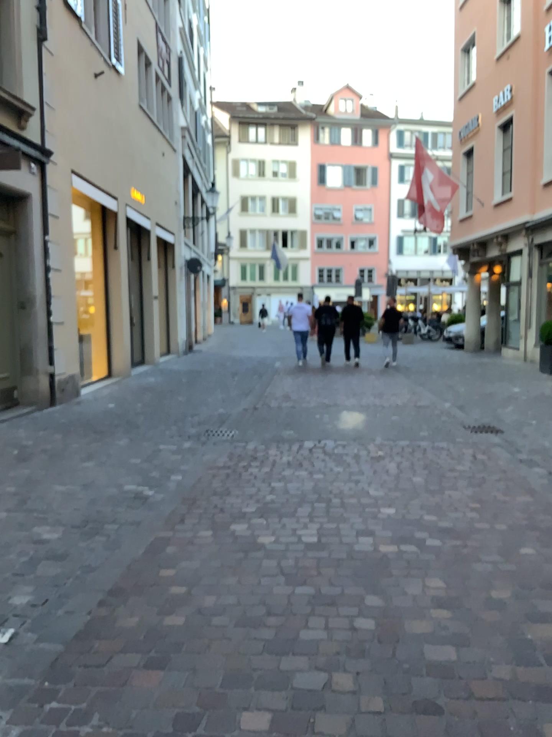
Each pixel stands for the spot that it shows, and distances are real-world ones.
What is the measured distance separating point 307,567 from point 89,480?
2320mm

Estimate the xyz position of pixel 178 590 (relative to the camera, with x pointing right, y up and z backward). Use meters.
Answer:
(-0.46, -1.08, -2.92)

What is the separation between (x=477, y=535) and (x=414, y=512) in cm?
49

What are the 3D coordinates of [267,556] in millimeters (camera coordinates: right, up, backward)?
(-40, -1038, -3295)

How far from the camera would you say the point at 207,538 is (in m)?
3.60

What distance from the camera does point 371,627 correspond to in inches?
98.7

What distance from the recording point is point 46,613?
2.74m

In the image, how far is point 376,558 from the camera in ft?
10.6

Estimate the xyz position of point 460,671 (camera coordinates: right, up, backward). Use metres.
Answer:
(0.66, -1.10, -2.20)

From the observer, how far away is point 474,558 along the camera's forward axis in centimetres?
322

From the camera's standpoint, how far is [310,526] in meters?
3.73

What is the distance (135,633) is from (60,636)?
307mm

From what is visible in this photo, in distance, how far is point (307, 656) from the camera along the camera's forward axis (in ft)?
7.56

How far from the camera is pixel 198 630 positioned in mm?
2525

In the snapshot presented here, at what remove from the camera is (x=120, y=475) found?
196 inches
